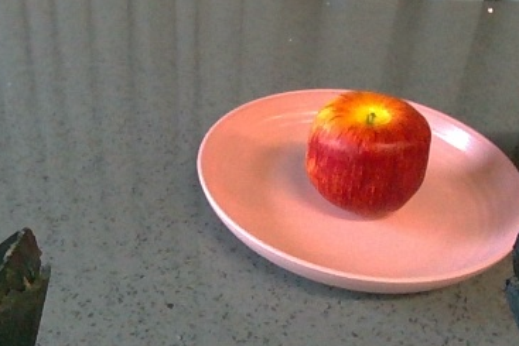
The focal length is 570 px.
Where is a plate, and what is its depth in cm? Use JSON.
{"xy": [457, 229], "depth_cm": 32.9}
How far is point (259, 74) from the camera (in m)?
0.54
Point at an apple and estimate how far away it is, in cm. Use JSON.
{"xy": [368, 141], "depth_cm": 30.3}
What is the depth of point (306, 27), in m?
0.66
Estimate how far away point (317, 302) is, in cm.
28.8
